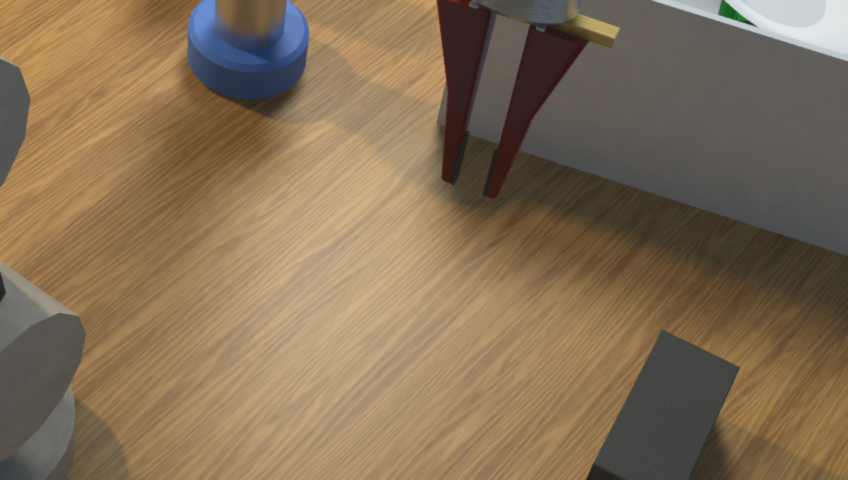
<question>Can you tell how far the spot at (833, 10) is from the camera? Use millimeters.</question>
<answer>It's 1150 mm away.</answer>
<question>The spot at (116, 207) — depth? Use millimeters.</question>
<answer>I'd estimate 1033 mm.</answer>
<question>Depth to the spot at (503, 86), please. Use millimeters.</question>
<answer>It's about 1076 mm away.</answer>
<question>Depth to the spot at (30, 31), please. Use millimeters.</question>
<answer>About 1123 mm from the camera.</answer>
